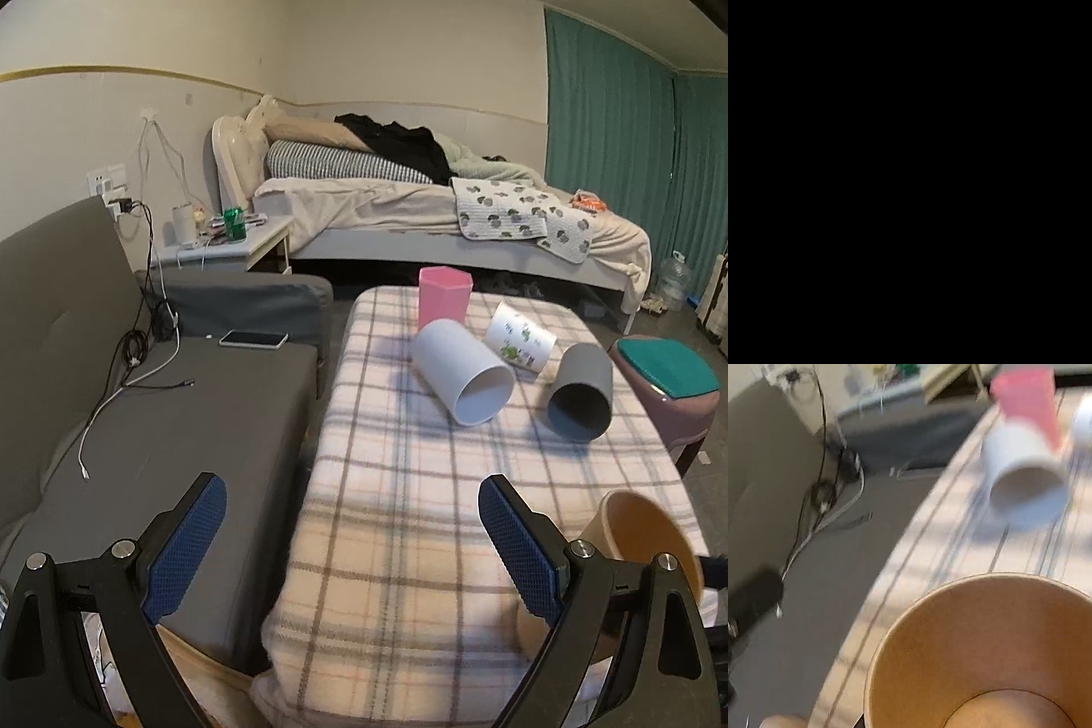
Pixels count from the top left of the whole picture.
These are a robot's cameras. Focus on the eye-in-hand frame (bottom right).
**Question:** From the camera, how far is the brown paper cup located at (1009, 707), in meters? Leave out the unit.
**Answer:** 0.129

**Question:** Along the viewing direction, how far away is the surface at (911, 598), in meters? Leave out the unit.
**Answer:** 0.310

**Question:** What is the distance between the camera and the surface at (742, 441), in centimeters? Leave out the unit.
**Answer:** 85.3

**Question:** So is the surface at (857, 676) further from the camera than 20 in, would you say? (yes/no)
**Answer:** No.

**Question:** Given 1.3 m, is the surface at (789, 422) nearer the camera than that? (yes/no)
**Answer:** Yes.

